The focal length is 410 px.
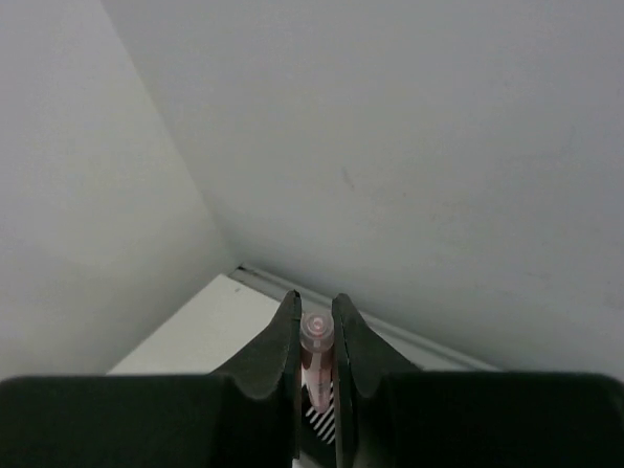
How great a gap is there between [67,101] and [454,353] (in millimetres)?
650

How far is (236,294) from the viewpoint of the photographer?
69.8cm

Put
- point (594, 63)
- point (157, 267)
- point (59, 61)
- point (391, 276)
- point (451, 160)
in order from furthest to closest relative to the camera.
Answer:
point (157, 267), point (59, 61), point (391, 276), point (451, 160), point (594, 63)

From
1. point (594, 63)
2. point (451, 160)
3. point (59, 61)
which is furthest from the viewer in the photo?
point (59, 61)

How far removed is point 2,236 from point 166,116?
301mm

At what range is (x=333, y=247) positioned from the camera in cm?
60.0

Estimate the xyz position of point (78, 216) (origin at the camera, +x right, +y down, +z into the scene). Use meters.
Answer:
(-0.368, -0.028, 0.656)

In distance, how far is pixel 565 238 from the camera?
35.0 cm

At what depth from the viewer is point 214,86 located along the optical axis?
0.56m

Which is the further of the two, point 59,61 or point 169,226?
point 169,226

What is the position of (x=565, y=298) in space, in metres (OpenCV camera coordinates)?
(0.245, 0.063, 0.385)

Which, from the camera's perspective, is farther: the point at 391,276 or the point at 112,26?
the point at 112,26

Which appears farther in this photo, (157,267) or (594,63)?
(157,267)

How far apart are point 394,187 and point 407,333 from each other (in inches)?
8.78

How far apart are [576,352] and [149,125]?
69.5cm

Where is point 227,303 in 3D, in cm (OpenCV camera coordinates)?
(-14.0, 11.5, 68.9)

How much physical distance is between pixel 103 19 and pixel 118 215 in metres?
0.30

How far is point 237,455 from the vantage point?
1.92 inches

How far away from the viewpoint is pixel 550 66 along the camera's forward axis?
284 mm

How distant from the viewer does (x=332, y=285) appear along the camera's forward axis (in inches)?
26.19

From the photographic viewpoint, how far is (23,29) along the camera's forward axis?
0.56 metres

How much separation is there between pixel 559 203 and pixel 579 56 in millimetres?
118

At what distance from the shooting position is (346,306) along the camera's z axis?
0.423 feet
